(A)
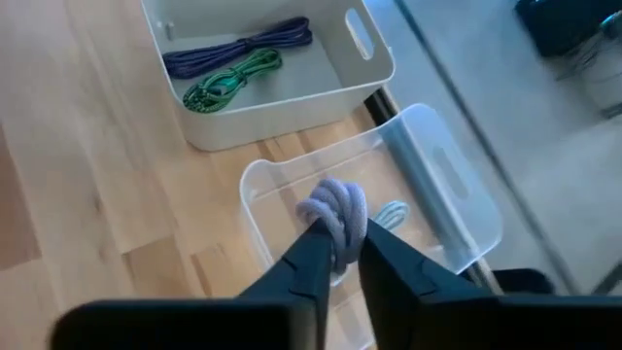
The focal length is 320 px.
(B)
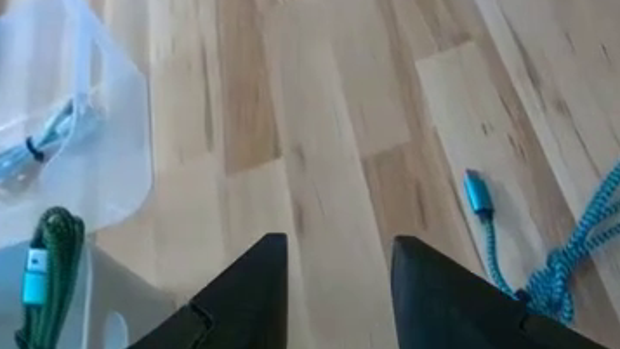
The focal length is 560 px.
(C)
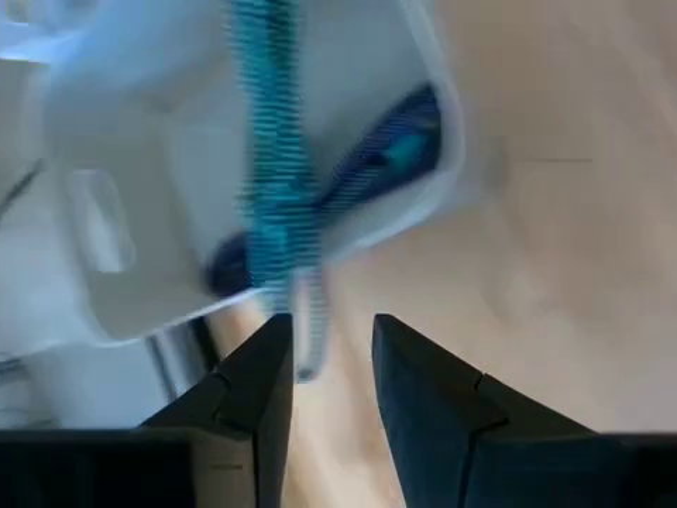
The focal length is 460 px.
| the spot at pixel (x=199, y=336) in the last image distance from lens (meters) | 0.275 |
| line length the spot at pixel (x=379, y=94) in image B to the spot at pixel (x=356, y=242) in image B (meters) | 0.089 |
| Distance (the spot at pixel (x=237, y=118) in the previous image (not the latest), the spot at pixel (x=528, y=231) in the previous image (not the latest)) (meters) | 0.187 |
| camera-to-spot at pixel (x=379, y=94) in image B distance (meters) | 0.325 |
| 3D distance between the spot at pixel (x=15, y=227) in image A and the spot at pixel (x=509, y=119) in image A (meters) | 2.218 |
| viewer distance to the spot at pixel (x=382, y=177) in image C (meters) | 0.198 |
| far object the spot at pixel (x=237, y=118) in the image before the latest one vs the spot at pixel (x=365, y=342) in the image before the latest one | spot at pixel (x=237, y=118) in the image before the latest one |
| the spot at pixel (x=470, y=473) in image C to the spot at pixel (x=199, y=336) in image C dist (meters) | 0.236 |
